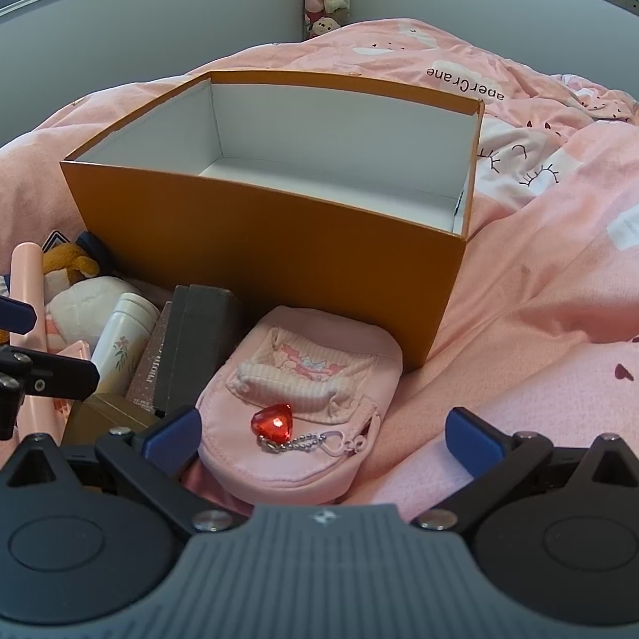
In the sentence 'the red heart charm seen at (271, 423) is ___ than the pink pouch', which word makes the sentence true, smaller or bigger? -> Smaller
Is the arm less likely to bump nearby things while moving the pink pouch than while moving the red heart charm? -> No
